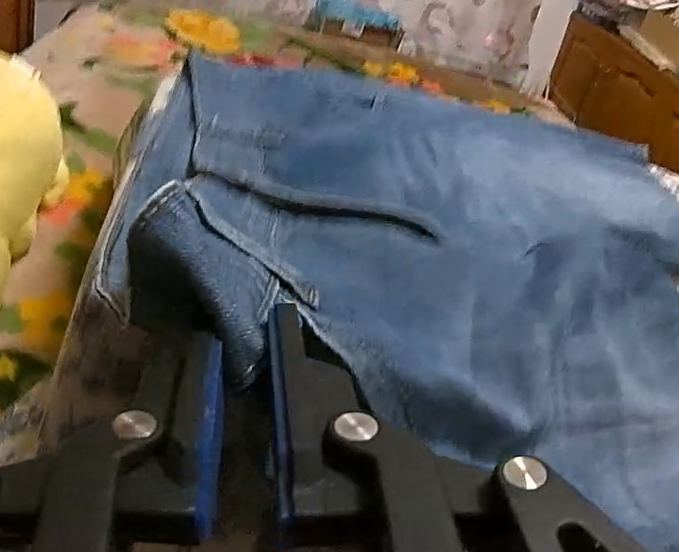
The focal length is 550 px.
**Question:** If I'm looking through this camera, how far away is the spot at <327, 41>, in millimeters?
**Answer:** 1432 mm

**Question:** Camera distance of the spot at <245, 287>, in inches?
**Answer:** 4.6 in

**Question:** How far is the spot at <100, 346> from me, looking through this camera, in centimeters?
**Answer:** 21.3 cm

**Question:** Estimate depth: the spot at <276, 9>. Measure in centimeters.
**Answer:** 193.5 cm

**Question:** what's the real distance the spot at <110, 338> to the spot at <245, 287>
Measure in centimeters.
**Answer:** 12.6 cm

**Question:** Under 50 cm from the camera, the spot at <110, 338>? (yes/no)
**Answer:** yes

